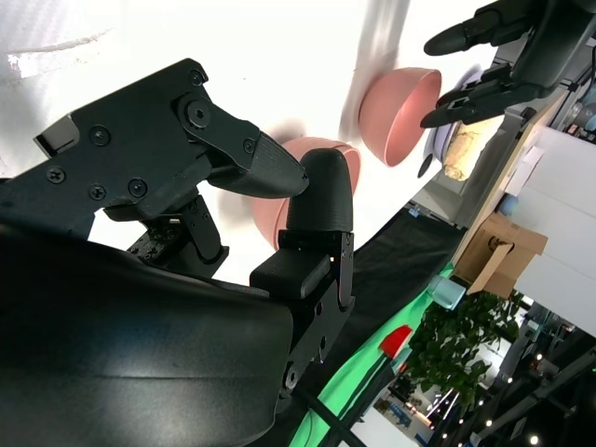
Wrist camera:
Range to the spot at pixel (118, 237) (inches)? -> 10.0 inches
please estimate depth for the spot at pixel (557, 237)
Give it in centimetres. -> 197.9 centimetres
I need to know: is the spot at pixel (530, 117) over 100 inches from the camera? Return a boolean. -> false
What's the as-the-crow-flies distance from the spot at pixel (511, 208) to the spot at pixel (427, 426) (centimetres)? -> 374.6 centimetres
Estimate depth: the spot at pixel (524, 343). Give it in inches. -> 193.6 inches
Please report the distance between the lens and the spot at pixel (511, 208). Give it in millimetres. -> 2004 millimetres
